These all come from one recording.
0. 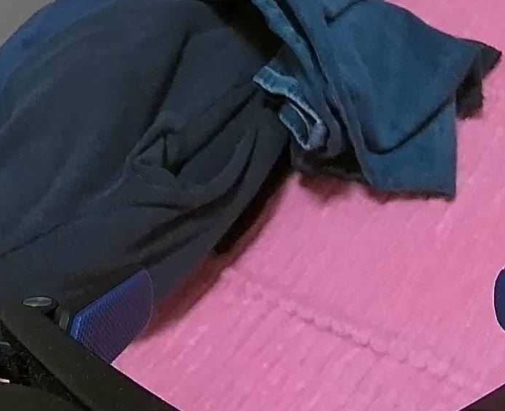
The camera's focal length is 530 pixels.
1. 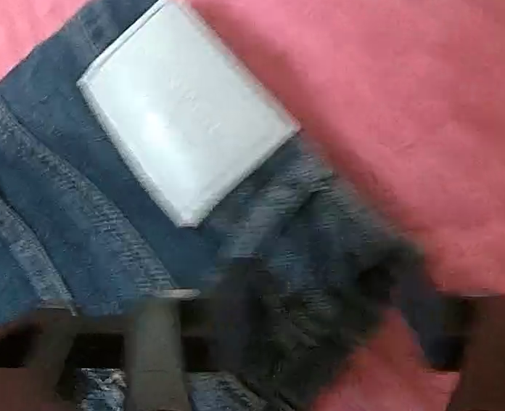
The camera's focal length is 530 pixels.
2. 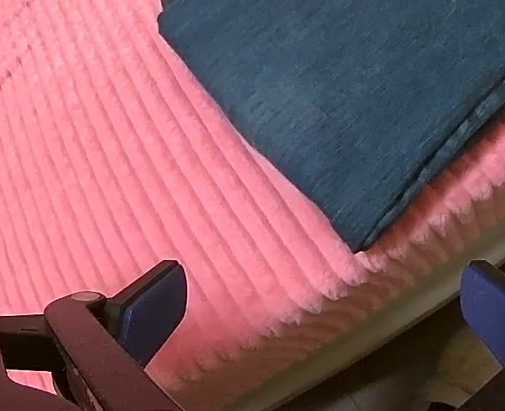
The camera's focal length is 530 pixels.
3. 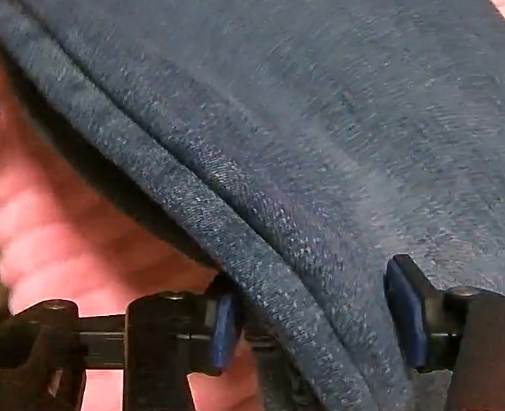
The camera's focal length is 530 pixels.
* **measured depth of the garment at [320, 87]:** 196 millimetres
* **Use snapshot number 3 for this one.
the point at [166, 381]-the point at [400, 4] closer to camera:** The point at [166, 381]
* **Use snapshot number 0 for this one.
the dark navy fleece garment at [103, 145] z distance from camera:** 408 millimetres
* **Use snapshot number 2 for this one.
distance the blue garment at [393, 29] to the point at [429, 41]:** 28 millimetres
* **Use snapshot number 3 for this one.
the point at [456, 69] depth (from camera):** 209 millimetres
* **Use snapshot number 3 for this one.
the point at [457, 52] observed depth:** 212 millimetres
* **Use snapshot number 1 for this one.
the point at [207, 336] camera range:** 88 millimetres
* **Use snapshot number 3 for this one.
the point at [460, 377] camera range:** 69 millimetres
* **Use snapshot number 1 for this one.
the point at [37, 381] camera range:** 70 millimetres
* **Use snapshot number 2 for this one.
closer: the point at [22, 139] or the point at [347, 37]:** The point at [347, 37]
